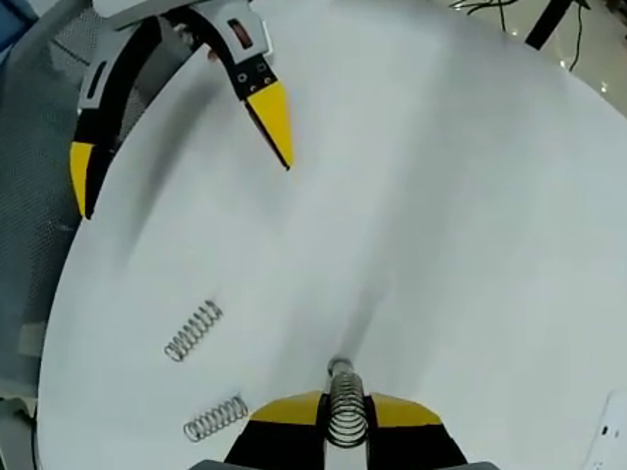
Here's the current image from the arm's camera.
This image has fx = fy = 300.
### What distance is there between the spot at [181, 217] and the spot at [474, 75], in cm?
32.7cm

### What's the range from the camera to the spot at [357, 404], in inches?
3.9in

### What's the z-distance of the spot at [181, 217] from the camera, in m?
0.224m

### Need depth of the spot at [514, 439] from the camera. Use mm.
159mm

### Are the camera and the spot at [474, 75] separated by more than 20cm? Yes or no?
yes

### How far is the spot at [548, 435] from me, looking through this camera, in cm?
15.5cm

